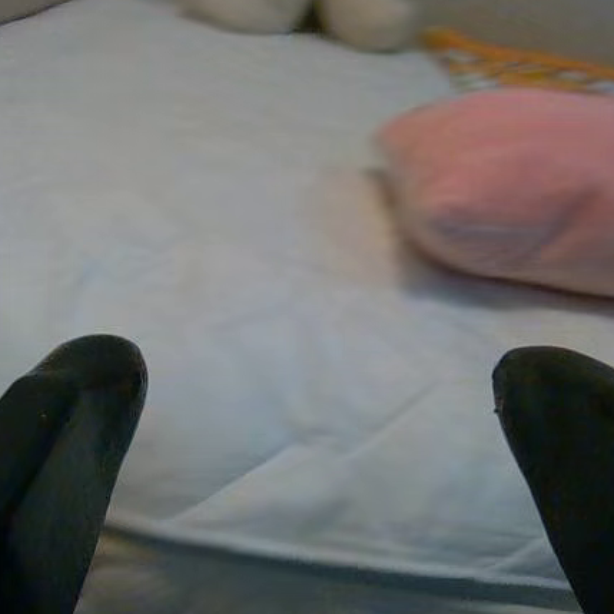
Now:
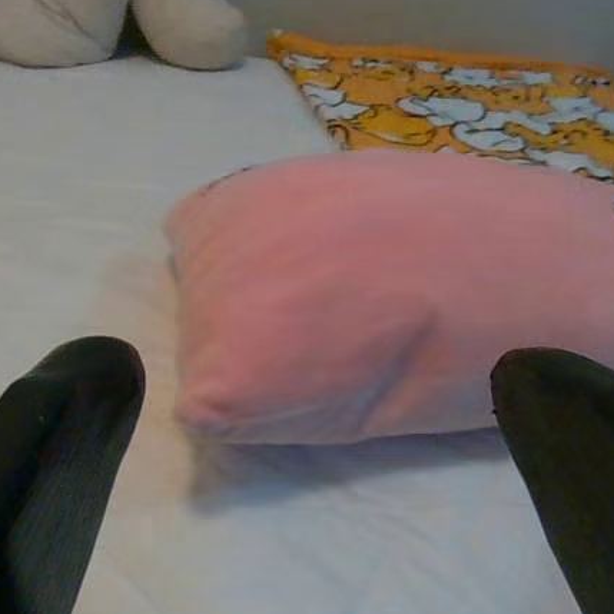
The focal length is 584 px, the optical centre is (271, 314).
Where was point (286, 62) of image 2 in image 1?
[446, 54]
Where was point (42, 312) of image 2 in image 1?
[279, 182]
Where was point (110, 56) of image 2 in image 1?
[293, 30]
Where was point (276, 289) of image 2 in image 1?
[494, 150]
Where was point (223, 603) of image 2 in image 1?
[429, 346]
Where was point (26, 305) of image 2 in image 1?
[267, 176]
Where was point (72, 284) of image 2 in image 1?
[296, 170]
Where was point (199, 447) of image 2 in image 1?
[404, 270]
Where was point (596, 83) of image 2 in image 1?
out of view
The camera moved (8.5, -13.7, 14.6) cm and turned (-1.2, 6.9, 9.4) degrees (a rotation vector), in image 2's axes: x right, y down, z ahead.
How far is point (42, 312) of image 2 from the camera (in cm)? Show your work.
Match in image 1: (279, 182)
Lens distortion: small
Without the rotation = (279, 182) rotated by (1.2, -6.9, -9.4) degrees = (186, 174)
Parallax in x = 186 - 42 = 144 px
Pixels from centre = 186 - 271 = -85 px
Depth = (focal length * move right - pixels from centre * move ahead) / parallax = (584 * 8.5 - (-85) * 14.6) / 144 = (4964 - (-1241)) / 144 = 6205 / 144 = 43.1 cm
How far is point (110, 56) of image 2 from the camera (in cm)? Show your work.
Match in image 1: (293, 30)
Lens distortion: small
Without the rotation = (293, 30) rotated by (1.2, -6.9, -9.4) degrees = (174, 19)
Parallax in x = 174 - 110 = 64 px
Pixels from centre = 174 - 271 = -97 px
Depth = (focal length * move right - pixels from centre * move ahead) / parallax = (584 * 8.5 - (-97) * 14.6) / 64 = (4964 - (-1416.2)) / 64 = 6380.2 / 64 = 99.7 cm
